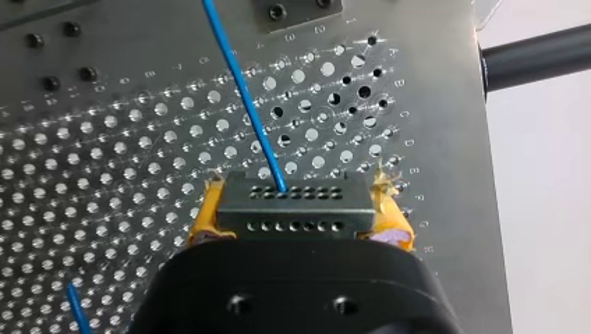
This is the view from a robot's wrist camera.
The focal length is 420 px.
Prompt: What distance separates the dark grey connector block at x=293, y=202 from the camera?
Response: roughly 12 centimetres

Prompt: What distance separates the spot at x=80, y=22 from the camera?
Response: roughly 29 centimetres

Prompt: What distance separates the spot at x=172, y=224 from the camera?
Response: roughly 32 centimetres

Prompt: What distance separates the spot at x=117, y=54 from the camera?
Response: roughly 29 centimetres

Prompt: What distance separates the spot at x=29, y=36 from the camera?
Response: roughly 29 centimetres

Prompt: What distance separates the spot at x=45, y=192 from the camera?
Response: roughly 33 centimetres

